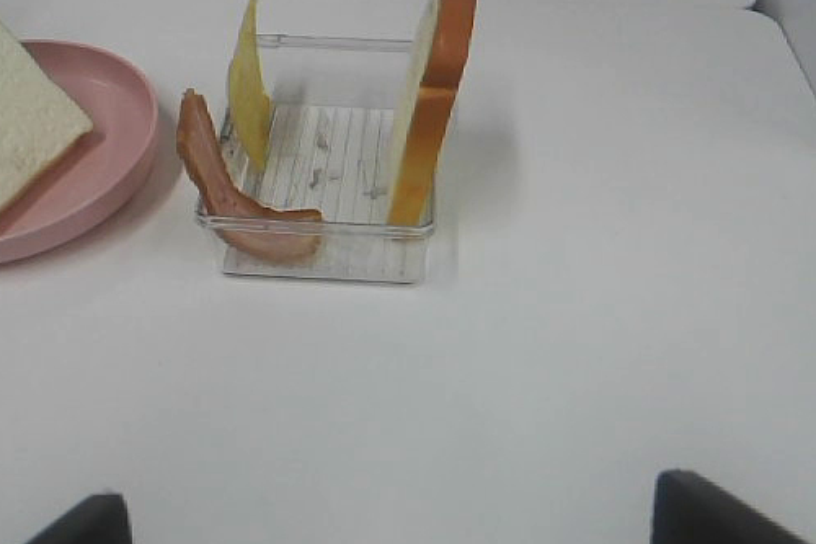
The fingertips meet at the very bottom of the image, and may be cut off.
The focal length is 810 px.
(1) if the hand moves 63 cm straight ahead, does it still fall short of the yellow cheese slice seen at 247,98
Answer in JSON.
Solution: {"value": false}
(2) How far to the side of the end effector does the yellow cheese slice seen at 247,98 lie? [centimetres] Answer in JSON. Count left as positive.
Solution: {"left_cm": 8}
